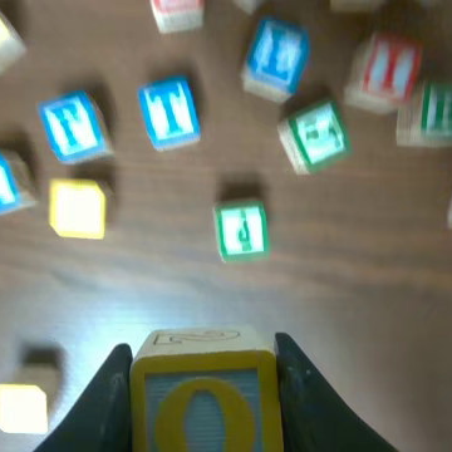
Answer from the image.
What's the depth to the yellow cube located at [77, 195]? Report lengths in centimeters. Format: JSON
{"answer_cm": 24.9}
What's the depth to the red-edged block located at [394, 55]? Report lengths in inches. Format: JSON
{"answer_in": 9.5}
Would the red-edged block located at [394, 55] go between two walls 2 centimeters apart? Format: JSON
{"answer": false}
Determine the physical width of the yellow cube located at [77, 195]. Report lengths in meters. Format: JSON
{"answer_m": 0.034}
